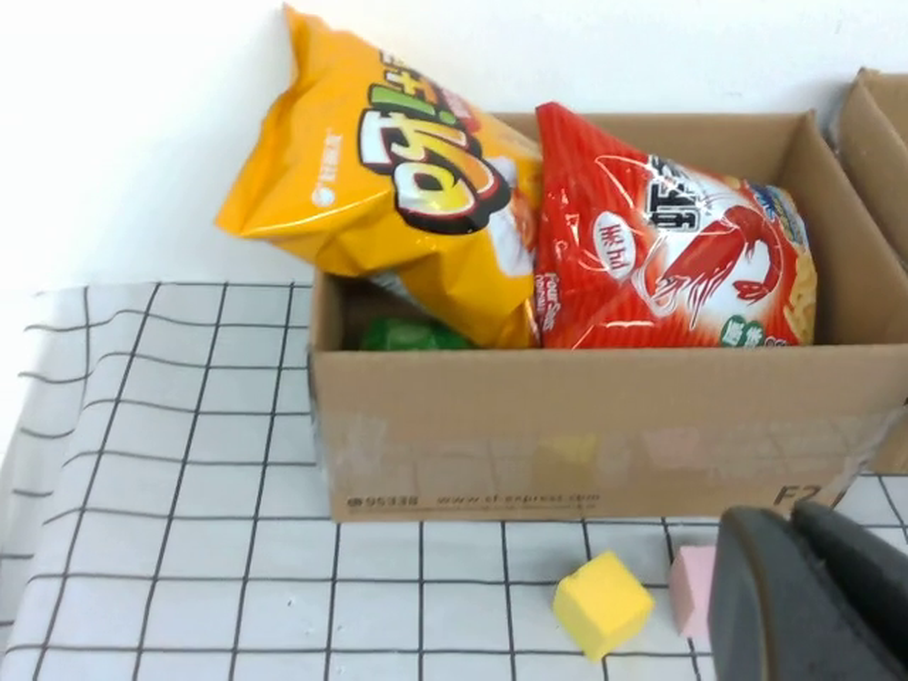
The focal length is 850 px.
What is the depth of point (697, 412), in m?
0.430
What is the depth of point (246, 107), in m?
0.546
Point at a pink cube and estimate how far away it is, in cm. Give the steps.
Pixel: (691, 588)
Edges: (686, 637), (694, 547)
Apparent span = √((694 − 686)² + (637 − 547)²) = 90 px
Actual span ≈ 4.8 cm
Depth = focal length × actual span ÷ apparent span = 850 × 4.8 ÷ 90 = 45.3 cm
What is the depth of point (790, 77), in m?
0.555
